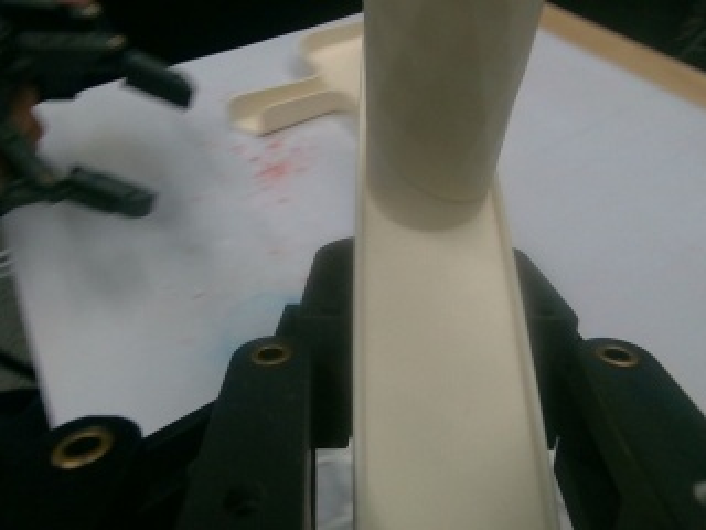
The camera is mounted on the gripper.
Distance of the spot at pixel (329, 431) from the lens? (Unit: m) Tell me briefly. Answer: The estimated depth of the spot at pixel (329, 431) from the camera is 0.075 m.
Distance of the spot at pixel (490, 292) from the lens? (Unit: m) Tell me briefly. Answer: The estimated depth of the spot at pixel (490, 292) from the camera is 0.081 m.
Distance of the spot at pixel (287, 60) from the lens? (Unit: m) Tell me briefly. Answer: The estimated depth of the spot at pixel (287, 60) from the camera is 0.436 m.
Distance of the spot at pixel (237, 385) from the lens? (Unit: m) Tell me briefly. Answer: The estimated depth of the spot at pixel (237, 385) from the camera is 0.067 m.
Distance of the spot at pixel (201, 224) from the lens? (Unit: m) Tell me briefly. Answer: The estimated depth of the spot at pixel (201, 224) from the camera is 0.306 m.
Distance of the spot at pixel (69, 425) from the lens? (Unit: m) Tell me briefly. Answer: The estimated depth of the spot at pixel (69, 425) from the camera is 0.064 m.
